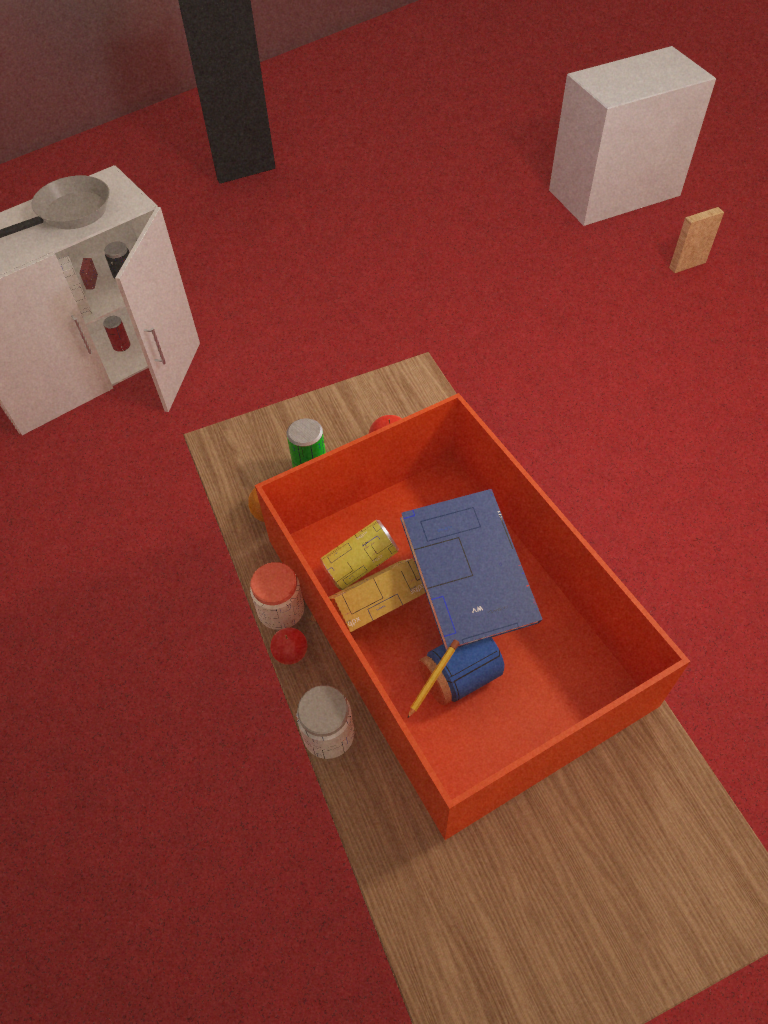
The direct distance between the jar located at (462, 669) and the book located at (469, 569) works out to 0.16 m.
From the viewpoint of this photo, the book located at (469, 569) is 1.26 m away.
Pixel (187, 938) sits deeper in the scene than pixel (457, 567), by 0.60 m.
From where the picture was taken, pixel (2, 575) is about 2.45 m away.
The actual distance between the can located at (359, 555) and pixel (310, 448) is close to 0.24 m.
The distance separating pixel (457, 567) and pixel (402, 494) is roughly 0.29 m.
